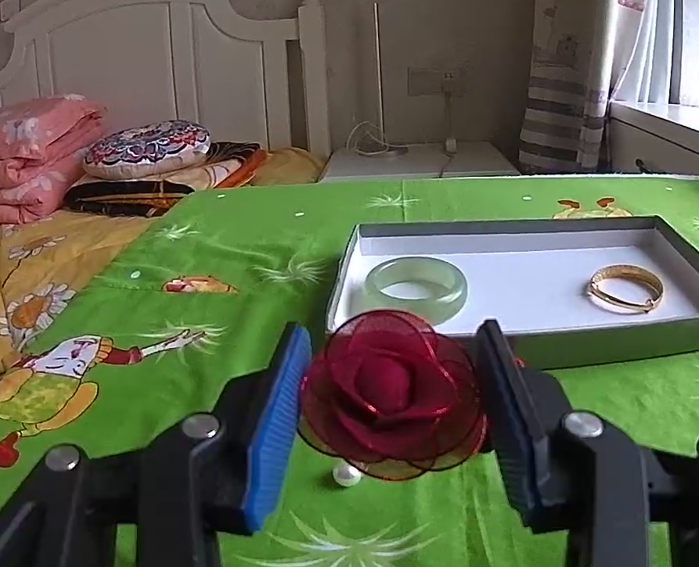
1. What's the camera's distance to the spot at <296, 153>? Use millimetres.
1472 mm
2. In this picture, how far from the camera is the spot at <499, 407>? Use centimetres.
8.8 cm
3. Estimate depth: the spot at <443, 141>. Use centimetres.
150.2 cm
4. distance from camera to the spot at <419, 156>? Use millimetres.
1349 mm
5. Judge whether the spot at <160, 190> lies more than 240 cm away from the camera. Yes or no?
no
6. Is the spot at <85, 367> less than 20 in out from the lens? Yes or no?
yes
